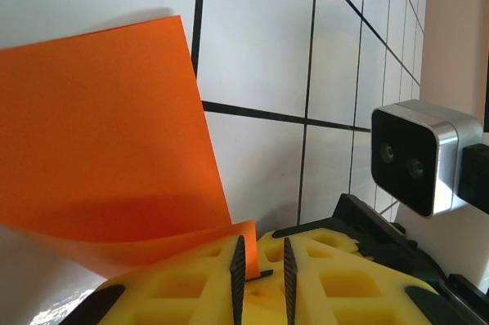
To reach the paper seen at column 98, row 140, the hand has to go left.
Looking through the camera, the paper seen at column 98, row 140 is about four inches away.
